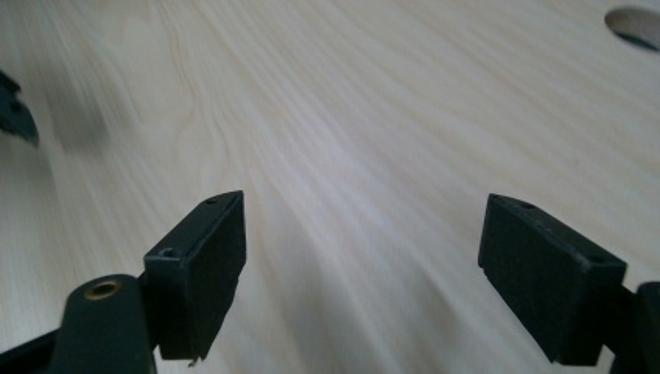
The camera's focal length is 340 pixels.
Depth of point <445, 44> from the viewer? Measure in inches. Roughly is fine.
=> 8 in.
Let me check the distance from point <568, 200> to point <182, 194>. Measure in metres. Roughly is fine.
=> 0.17 m.
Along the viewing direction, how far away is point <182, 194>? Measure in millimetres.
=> 145 mm.
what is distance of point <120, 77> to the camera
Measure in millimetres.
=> 185 mm.
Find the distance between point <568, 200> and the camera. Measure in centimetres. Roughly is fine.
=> 14 cm.
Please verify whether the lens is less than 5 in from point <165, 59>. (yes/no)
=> No.
